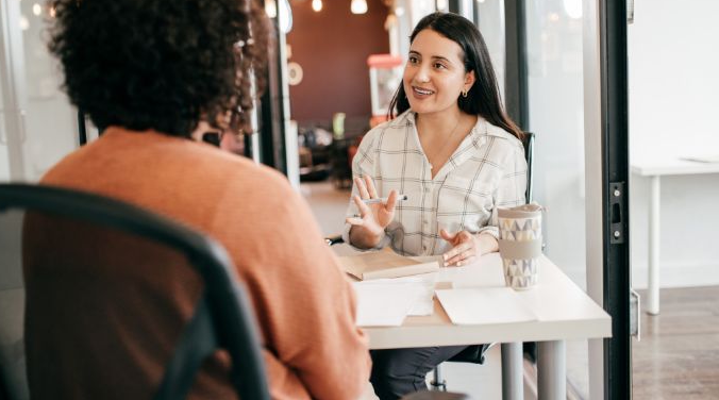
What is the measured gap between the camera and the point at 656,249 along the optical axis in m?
3.95

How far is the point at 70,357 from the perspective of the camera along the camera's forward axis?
2.75 ft

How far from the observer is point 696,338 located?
356 centimetres

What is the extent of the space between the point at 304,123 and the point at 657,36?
447 inches

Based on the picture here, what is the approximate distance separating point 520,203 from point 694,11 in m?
2.72

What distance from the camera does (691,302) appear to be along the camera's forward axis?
13.6 feet

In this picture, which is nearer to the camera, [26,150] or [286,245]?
[286,245]

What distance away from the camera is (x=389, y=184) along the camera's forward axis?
2.32 m

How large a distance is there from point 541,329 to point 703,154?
11.5 feet

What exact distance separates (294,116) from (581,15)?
13.6 meters

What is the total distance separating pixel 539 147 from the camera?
10.8 feet

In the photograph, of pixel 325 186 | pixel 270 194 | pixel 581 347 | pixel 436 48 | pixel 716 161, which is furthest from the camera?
pixel 325 186

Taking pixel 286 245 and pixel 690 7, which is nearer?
pixel 286 245

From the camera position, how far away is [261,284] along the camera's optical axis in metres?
0.90

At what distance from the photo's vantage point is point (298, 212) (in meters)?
0.94

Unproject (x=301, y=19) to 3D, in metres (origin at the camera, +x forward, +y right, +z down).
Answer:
(15.40, -1.18, -3.68)

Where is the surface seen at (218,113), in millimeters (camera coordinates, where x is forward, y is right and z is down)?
(1056, -197, -121)

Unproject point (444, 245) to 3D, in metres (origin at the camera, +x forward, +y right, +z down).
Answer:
(2.26, 0.25, 0.14)

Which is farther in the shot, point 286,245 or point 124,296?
point 286,245

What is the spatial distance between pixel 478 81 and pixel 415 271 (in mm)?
855

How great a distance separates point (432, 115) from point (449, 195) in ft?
0.93

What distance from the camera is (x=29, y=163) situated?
7.64ft

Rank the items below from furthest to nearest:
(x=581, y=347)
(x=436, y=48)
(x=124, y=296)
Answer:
(x=581, y=347) > (x=436, y=48) > (x=124, y=296)
